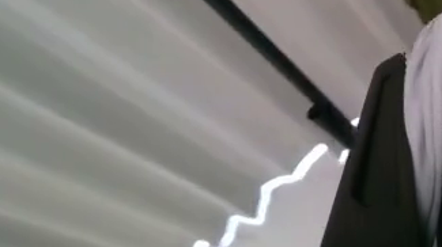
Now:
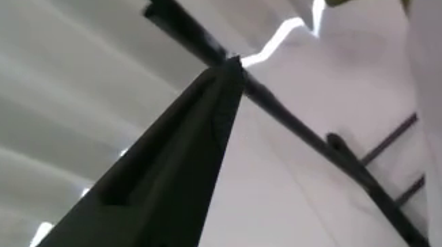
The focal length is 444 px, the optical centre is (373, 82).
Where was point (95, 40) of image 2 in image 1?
[252, 93]
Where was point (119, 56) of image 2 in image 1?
[269, 107]
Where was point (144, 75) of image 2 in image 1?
[287, 123]
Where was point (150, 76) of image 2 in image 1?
[292, 124]
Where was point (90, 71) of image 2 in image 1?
[246, 118]
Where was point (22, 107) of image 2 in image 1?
[193, 146]
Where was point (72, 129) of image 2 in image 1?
[227, 165]
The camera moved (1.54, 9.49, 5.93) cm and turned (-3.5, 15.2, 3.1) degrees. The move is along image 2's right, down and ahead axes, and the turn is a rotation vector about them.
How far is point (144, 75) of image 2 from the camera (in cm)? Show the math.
In image 1: (287, 123)
Lens distortion: small
Without the rotation = (287, 123) rotated by (3.5, -15.2, -3.1) degrees = (158, 107)
Parallax in y = 107 - 75 = 32 px
Pixels from centre = 107 - 82 = 25 px
Depth = (focal length · move down - pixels from centre · move ahead) / parallax = (444 · 9.49 - 25 · 5.93) / 32 = (4213.56 - 148.25) / 32 = 4065.31 / 32 = 127.0 cm
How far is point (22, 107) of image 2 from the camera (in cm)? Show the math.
In image 1: (193, 146)
Lens distortion: too large to triangulate
Estimated depth ≈ 111.4 cm
